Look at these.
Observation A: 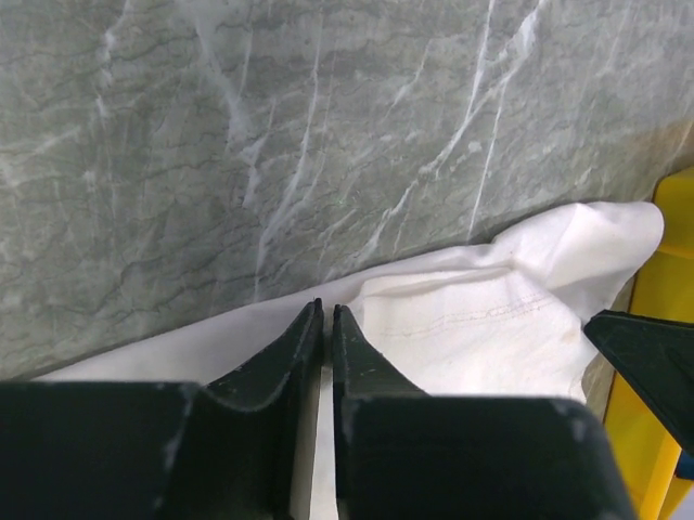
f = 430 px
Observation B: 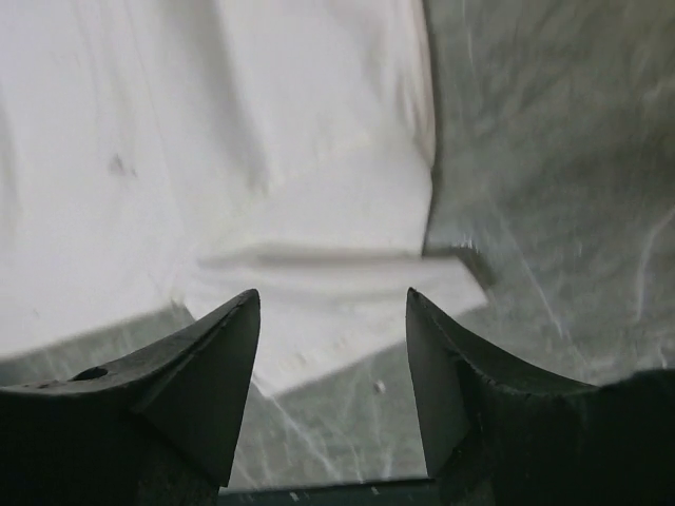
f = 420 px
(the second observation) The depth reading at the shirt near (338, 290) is 25.7 cm.
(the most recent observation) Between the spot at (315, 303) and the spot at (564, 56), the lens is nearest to the spot at (564, 56).
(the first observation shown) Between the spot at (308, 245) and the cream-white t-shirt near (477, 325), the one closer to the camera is the spot at (308, 245).
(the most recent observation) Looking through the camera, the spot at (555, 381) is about 7.3 cm away.
